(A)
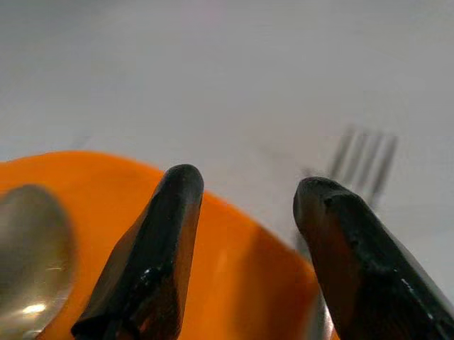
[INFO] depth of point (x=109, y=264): 2.5 inches
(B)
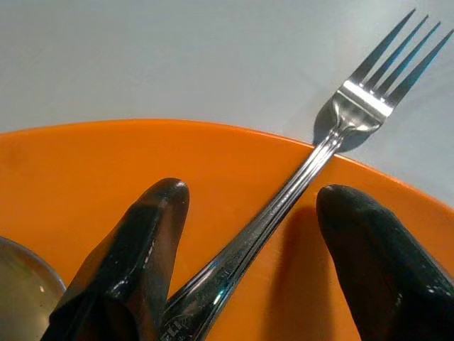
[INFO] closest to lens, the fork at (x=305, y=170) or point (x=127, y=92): the fork at (x=305, y=170)
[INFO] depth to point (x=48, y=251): 3.8 inches
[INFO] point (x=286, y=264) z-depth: 4.0 inches
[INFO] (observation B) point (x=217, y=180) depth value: 4.4 inches
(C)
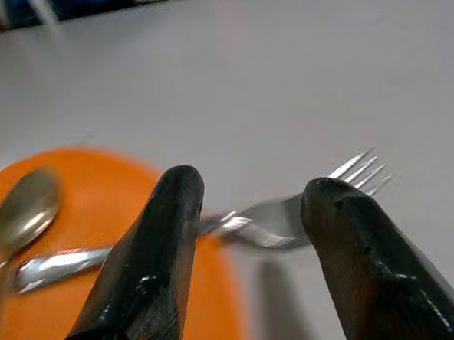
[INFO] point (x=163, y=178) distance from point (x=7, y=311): 4.6 inches
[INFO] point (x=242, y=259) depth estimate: 5.8 inches
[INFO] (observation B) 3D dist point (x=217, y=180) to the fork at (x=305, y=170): 1.3 inches
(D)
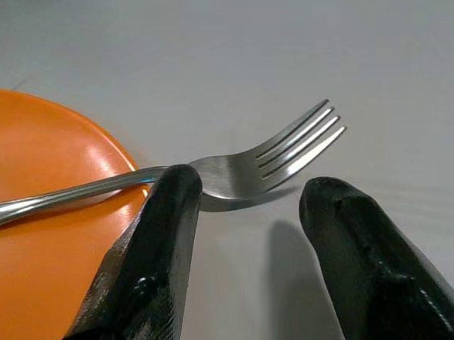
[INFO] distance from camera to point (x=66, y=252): 4.8 inches
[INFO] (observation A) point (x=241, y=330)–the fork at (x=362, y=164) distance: 4.8 inches
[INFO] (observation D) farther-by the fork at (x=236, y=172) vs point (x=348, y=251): 2.8 inches
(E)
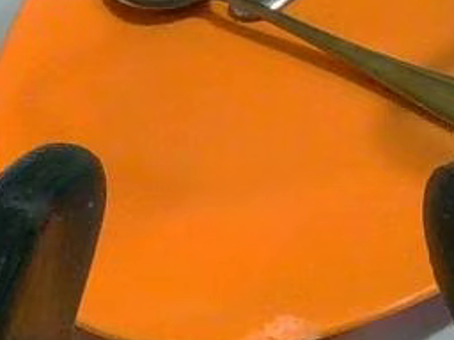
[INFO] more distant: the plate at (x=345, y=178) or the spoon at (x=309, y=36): the spoon
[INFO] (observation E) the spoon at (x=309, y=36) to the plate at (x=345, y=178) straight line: 2.3 inches
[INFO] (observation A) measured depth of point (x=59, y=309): 4.4 inches
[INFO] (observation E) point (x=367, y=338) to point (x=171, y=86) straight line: 4.4 inches
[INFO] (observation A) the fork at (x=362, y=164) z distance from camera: 6.8 inches
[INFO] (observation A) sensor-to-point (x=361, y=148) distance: 7.3 inches
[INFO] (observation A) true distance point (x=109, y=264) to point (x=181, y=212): 0.8 inches
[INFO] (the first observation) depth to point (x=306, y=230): 3.7 inches
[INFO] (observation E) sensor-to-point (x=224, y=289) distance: 7.3 inches
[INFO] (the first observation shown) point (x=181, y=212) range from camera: 2.8 inches
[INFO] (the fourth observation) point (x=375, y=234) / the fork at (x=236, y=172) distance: 3.2 inches
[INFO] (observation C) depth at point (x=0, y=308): 5.7 inches
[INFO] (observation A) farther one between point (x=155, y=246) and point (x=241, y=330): point (x=241, y=330)
